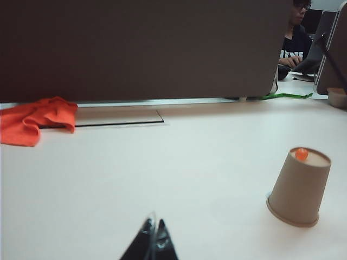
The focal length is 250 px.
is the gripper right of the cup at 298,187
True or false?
False.
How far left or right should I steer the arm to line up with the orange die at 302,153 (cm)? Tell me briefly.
Looks like 17.5 cm right.
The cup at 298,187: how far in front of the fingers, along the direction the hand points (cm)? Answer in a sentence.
I'd say 18.5 cm.
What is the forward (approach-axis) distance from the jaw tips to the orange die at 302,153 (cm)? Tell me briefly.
Around 21.2 cm forward.
